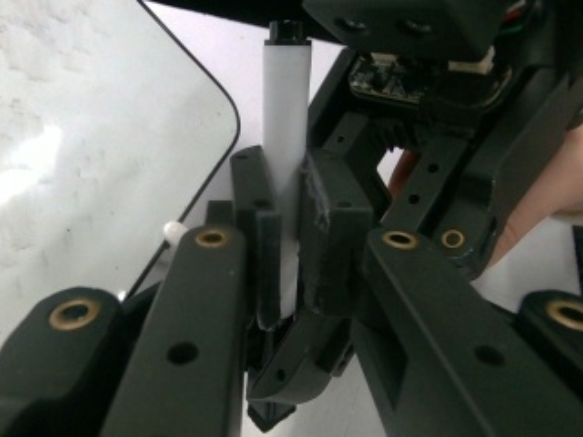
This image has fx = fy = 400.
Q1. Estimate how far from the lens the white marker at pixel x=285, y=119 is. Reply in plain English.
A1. From the lens, the white marker at pixel x=285, y=119 is about 10.0 centimeters away.

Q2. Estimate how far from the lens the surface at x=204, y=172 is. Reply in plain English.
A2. From the lens, the surface at x=204, y=172 is about 24.1 centimeters away.

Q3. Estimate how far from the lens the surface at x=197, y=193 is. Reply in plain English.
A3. From the lens, the surface at x=197, y=193 is about 23.3 centimeters away.

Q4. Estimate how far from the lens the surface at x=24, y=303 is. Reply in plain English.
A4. From the lens, the surface at x=24, y=303 is about 15.5 centimeters away.

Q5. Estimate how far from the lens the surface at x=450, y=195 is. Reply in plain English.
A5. From the lens, the surface at x=450, y=195 is about 11.1 centimeters away.

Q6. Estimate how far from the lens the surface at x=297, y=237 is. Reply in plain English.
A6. From the lens, the surface at x=297, y=237 is about 11.0 centimeters away.

